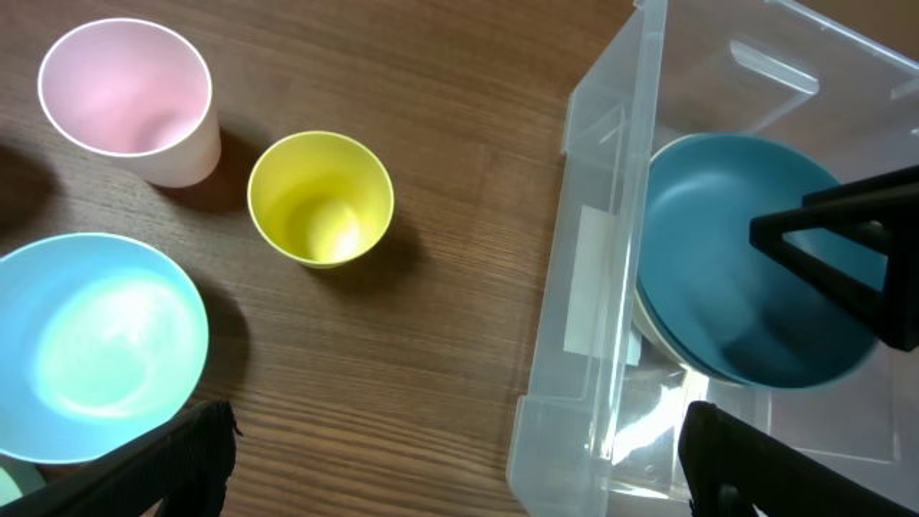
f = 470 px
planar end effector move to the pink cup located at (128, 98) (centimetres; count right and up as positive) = (-20, +4)
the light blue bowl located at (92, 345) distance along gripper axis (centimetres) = 16
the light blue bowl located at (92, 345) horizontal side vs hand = left
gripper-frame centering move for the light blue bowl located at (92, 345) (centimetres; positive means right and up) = (-22, -10)
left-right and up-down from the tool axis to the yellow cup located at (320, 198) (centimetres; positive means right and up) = (-10, -3)
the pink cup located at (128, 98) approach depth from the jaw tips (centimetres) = 23
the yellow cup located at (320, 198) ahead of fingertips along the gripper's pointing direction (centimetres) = 24
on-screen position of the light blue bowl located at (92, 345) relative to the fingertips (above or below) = above
